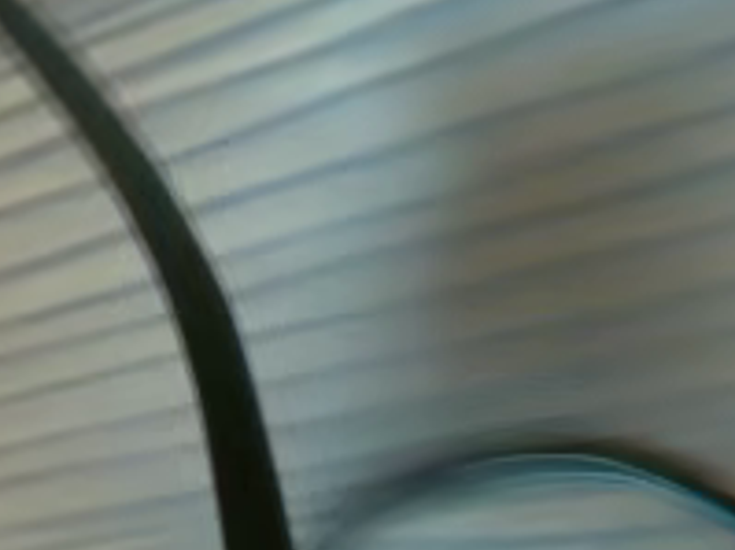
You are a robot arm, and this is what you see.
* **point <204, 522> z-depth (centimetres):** 22.1
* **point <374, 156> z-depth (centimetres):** 20.6
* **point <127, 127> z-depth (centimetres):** 21.1
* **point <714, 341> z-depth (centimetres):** 20.3
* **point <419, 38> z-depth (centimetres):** 20.2
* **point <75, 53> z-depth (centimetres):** 21.0
